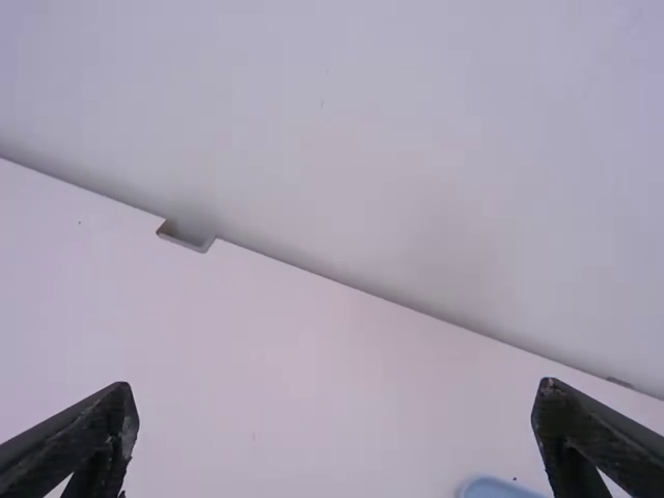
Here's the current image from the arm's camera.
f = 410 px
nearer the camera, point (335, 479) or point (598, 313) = Point (335, 479).
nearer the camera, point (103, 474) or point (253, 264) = Point (103, 474).
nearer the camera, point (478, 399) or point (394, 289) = Point (478, 399).
